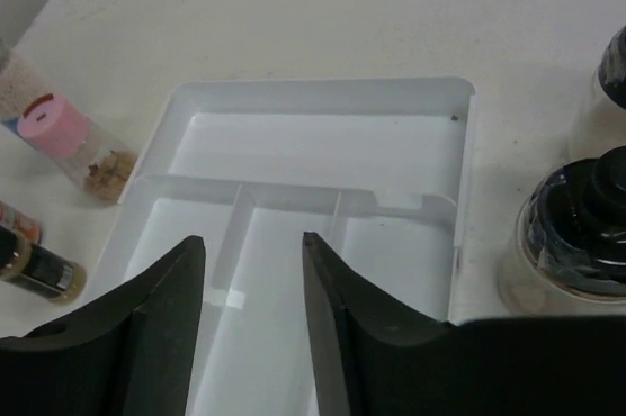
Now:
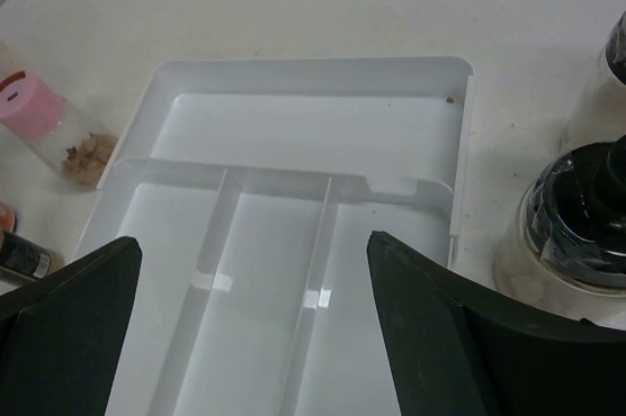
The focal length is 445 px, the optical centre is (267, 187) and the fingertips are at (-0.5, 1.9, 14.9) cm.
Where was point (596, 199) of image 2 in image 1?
[585, 211]
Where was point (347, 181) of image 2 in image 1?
[356, 196]
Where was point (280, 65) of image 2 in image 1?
[293, 86]
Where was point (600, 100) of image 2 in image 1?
[596, 118]
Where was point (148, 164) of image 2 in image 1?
[166, 180]
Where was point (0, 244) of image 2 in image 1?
[28, 256]
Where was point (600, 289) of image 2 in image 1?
[594, 296]
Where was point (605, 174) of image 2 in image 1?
[591, 187]
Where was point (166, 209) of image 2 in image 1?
[183, 223]
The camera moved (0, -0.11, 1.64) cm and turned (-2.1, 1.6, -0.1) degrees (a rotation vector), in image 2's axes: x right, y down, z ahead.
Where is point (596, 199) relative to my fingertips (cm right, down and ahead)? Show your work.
In image 1: (585, 211)
Lens distortion: small
Without the rotation = (585, 211) rotated by (2.1, -1.6, 0.1) degrees = (566, 195)
Disparity in x = 566 - 596 = -30 px
Pixels from centre = 566 - 267 = 299 px
Depth = (focal length × move right - pixels from centre × move ahead) / disparity = (445 × 0 - 299 × 1.64) / (-30) = (0 - 490.36) / (-30) = -490.36 / (-30) = 16.3 cm
Right of the camera ≈ 12.2 cm
Down from the camera ≈ 0.5 cm
Offset = (right, down, depth) - fingertips = (12.2, 0.5, 16.3) - (-0.5, 1.9, 14.9) = (12.7, -1.4, 1.4) cm
Between the fingers? no
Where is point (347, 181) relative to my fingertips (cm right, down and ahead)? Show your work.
In image 1: (356, 196)
Lens distortion: small
Without the rotation = (356, 196) rotated by (2.1, -1.6, 0.1) degrees = (343, 180)
Disparity in x = 343 - 347 = -4 px, too small to triangulate
Depth ≈ 29.9 cm
Right of the camera = (x - centre x) × depth / focal length = (347 - 267) × 29.9 / 445 = 5.4 cm
Down from the camera = (y - centre y) × depth / focal length = (181 - 187) × 29.9 / 445 = -0.4 cm
Offset = (right, down, depth) - fingertips = (5.4, -0.4, 29.9) - (-0.5, 1.9, 14.9) = (5.9, -2.3, 15.0) cm
Between the fingers? no
